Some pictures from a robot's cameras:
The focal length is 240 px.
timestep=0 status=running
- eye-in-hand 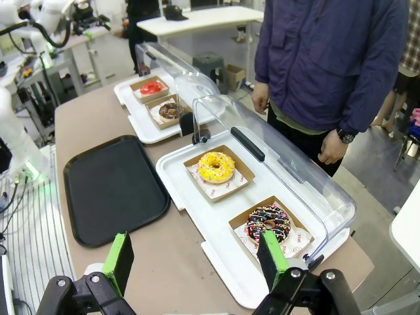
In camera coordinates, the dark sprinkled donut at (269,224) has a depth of 46.9 cm.
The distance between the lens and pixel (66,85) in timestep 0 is 231.7 cm.
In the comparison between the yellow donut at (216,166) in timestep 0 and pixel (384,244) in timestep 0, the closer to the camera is the yellow donut at (216,166) in timestep 0.
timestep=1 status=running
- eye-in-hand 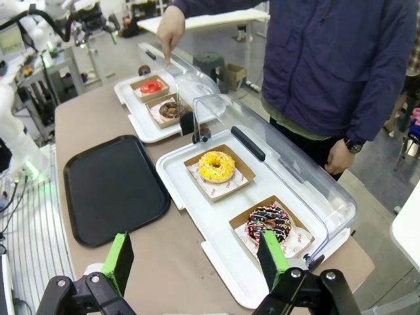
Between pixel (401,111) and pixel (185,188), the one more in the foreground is pixel (185,188).
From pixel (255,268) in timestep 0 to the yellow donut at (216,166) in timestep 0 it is 27.4 cm.
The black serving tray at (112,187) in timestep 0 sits 60.5 cm from the camera.
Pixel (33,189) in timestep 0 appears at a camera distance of 77.2 cm.
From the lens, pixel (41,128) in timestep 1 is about 179.4 cm away.
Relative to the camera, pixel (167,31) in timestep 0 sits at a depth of 150.4 cm.
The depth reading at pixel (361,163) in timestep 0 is 176.5 cm.
